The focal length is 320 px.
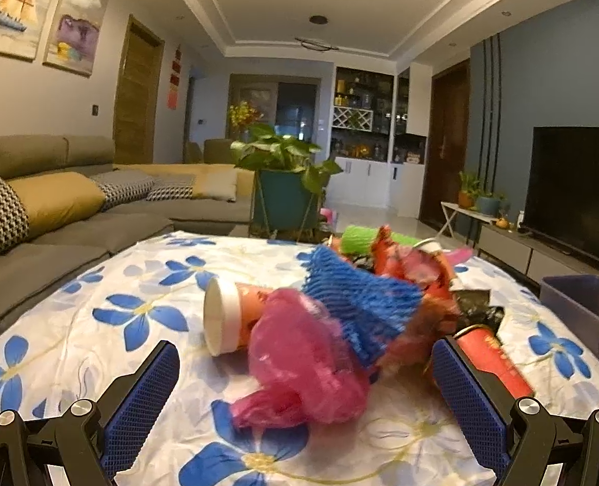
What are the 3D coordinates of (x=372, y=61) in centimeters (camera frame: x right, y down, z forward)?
(115.4, -296.5, 437.7)

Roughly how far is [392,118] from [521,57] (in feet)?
9.05

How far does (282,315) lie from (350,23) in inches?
167.35

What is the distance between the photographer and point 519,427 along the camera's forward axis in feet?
0.18

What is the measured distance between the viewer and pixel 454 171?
137.81 inches

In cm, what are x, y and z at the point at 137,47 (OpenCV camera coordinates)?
(-167.2, -203.0, 243.7)

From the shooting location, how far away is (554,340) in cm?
26.6

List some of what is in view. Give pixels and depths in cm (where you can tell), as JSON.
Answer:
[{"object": "flower-print tablecloth", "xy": [257, 463], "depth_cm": 16.6}, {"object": "grey sofa", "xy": [27, 268]}, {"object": "tipped white-lidded paper cup", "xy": [227, 312], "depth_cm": 24.7}, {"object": "pink plastic bag", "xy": [309, 370], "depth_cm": 18.8}, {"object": "potted plant", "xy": [284, 186], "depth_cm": 73.7}]

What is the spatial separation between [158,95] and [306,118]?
2.48 meters

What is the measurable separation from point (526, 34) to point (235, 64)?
422.7 cm

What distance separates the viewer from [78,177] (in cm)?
143.0

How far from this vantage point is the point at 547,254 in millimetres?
1510

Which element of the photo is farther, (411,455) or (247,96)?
(247,96)

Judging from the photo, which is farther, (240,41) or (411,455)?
(240,41)

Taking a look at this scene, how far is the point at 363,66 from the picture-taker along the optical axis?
441.7 cm

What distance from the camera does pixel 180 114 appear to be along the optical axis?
3881mm

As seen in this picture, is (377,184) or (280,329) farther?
(377,184)

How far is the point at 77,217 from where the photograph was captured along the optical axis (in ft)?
4.35
